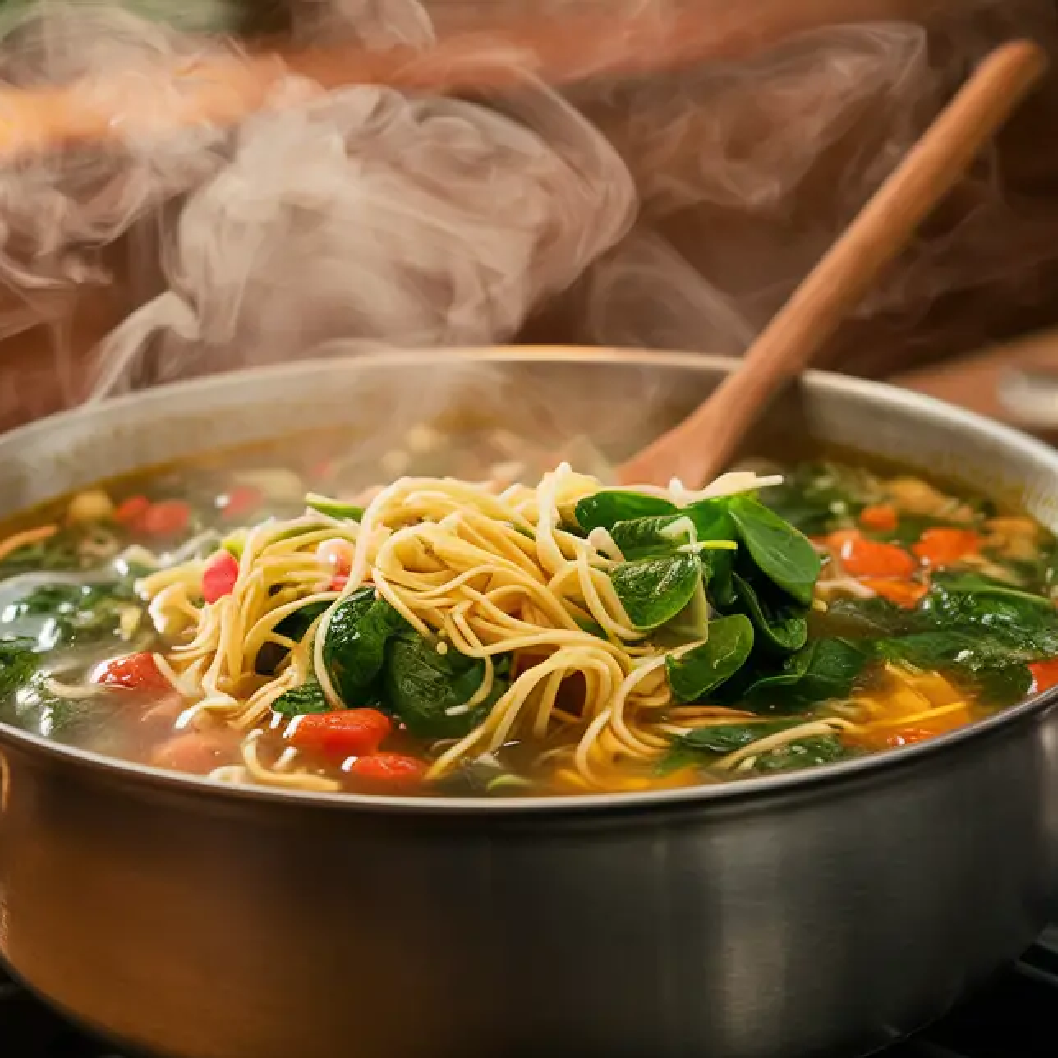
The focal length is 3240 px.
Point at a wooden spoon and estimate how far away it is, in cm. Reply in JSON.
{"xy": [845, 275], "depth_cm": 89.9}
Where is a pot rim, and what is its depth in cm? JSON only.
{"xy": [651, 799], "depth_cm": 63.1}
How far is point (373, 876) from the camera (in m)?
0.64
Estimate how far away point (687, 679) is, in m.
0.77
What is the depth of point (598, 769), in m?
0.76
